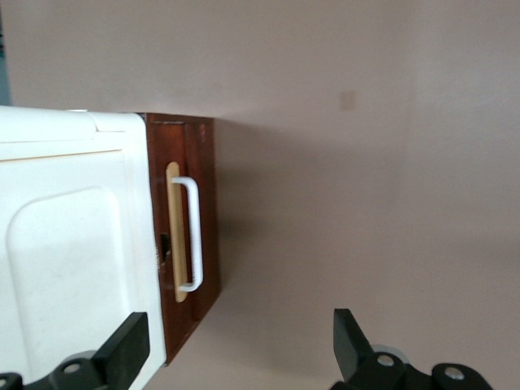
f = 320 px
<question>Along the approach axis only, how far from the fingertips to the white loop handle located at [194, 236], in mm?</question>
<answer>It's 275 millimeters.</answer>
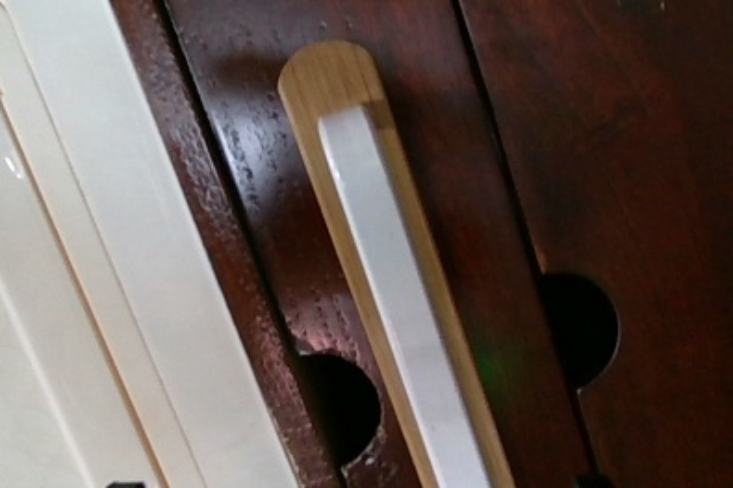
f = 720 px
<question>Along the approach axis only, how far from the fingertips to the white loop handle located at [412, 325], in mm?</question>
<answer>It's 37 millimeters.</answer>
